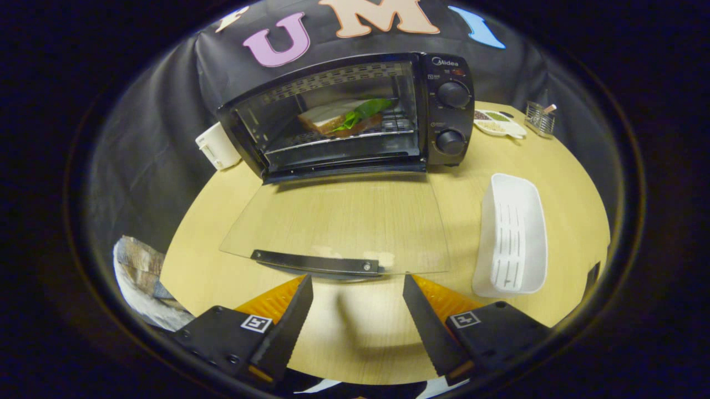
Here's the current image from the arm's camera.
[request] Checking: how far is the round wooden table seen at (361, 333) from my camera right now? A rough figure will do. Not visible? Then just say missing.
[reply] 14 centimeters
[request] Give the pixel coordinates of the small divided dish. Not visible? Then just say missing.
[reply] (499, 123)
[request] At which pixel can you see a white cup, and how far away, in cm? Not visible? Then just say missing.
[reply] (218, 146), 37 centimeters
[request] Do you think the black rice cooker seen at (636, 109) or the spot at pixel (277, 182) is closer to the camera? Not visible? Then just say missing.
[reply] missing
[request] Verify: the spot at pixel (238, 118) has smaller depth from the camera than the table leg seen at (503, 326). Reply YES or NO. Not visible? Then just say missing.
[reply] missing
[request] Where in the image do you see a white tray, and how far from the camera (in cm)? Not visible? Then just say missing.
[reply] (512, 240), 16 centimeters
